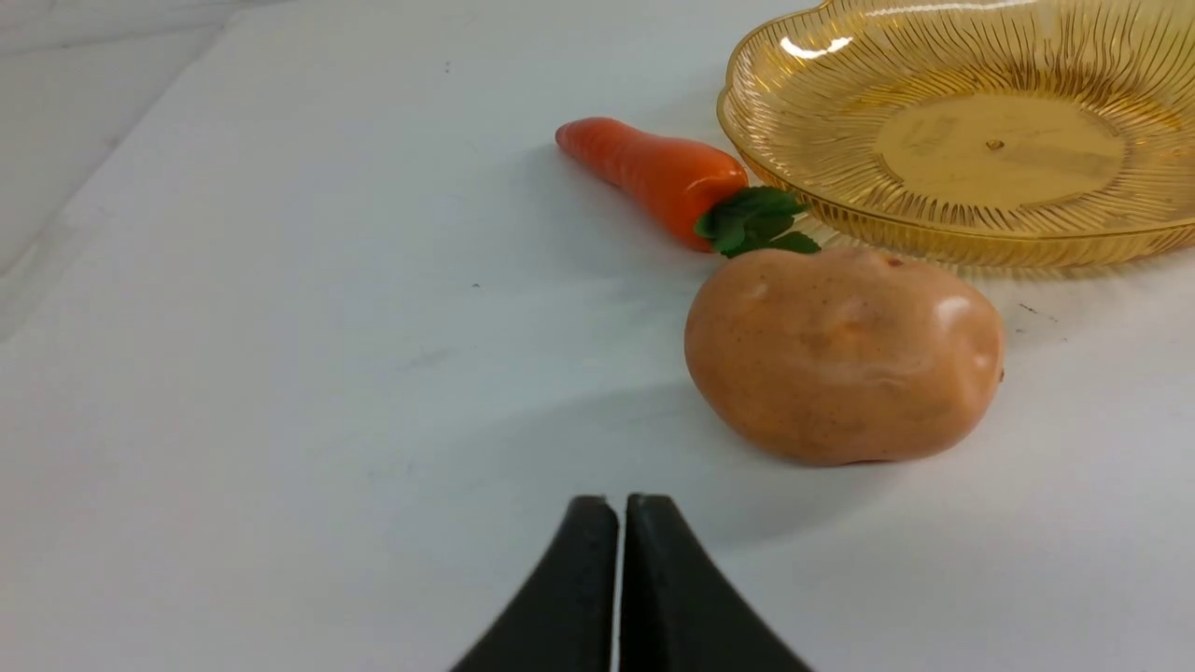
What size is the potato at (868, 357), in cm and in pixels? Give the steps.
Actual size ≈ 9.5 cm
Edges: (685, 357), (1003, 357)
Size in pixels = 1003 - 685 = 318 px
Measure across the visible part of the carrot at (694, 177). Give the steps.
Actual size ≈ 4.0 cm
Edges: (663, 228), (714, 147)
Size in pixels = √((714 - 663)² + (228 - 147)²) = 96 px
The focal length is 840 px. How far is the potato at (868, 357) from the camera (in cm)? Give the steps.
Distance = focal length · actual size / size in pixels = 840 · 9.5 / 318 = 25.1 cm
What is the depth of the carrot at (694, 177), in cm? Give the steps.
Distance = focal length · actual size / size in pixels = 840 · 4.0 / 96 = 35.0 cm
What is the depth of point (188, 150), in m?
0.514
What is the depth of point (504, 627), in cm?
8.1
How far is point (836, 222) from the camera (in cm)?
33.2
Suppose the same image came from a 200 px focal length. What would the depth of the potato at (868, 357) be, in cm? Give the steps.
Distance = focal length · actual size / size in pixels = 200 · 9.5 / 318 = 6.0 cm
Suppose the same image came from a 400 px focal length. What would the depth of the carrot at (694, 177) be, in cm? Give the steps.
Distance = focal length · actual size / size in pixels = 400 · 4.0 / 96 = 16.7 cm
